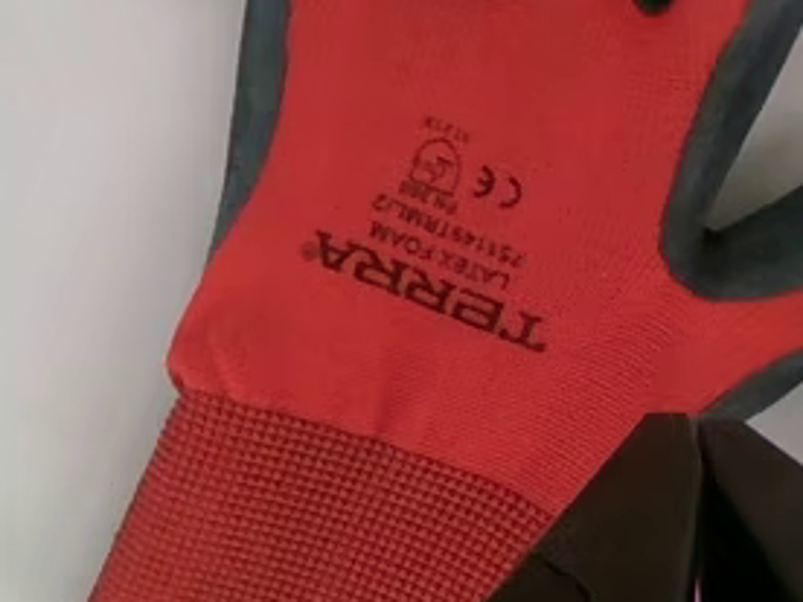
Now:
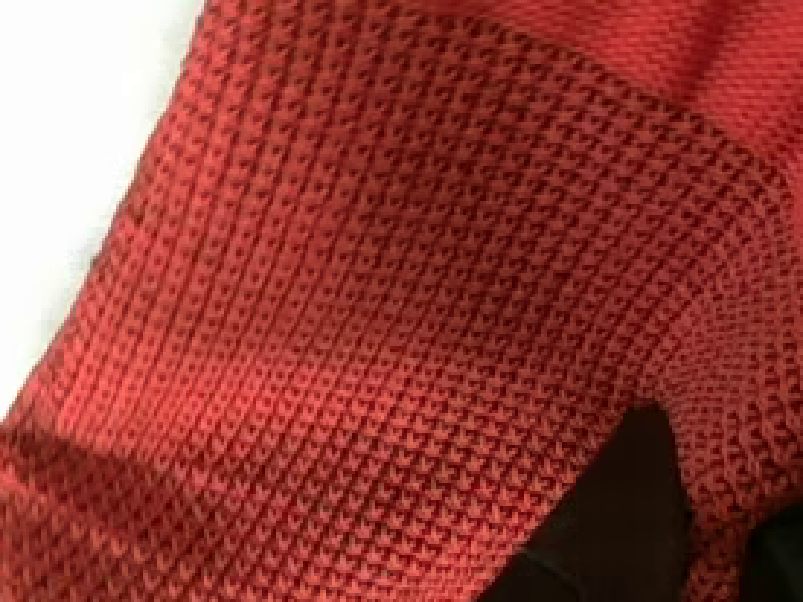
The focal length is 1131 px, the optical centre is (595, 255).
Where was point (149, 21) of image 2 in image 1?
[70, 423]
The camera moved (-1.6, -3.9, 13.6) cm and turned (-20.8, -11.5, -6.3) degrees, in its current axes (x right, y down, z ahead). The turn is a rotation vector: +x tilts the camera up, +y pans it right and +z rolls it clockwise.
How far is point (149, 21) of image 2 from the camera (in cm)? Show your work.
Match in image 1: (70, 423)
Lens distortion: small
Corrected for the turn = (70, 423) rotated by (20.8, 11.5, 6.3) degrees = (327, -35)
Disparity in x = 327 - 149 = 178 px
Pixels from centre = 327 - 595 = -268 px
Depth = (focal length · move right - pixels from centre · move ahead) / disparity = (1131 · (-1.6) - (-268) · 13.6) / 178 = (-1809.6 - (-3644.8)) / 178 = 1835.2 / 178 = 10.3 cm
